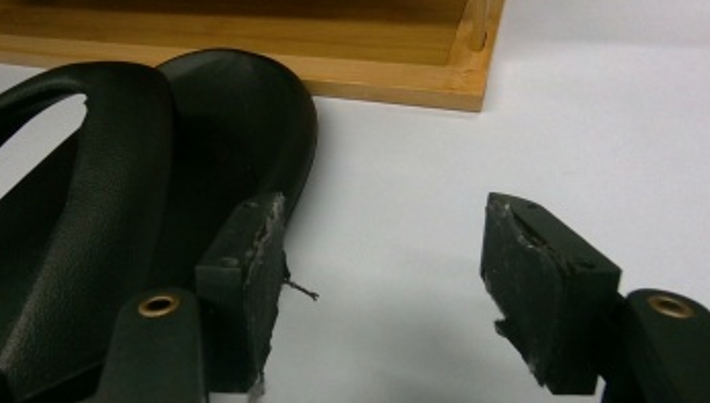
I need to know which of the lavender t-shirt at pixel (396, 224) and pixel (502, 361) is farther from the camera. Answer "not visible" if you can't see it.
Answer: not visible
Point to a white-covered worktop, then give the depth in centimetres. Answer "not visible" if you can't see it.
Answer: (627, 107), 19.3cm
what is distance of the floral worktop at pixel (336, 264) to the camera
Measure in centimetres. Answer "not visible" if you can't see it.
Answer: not visible
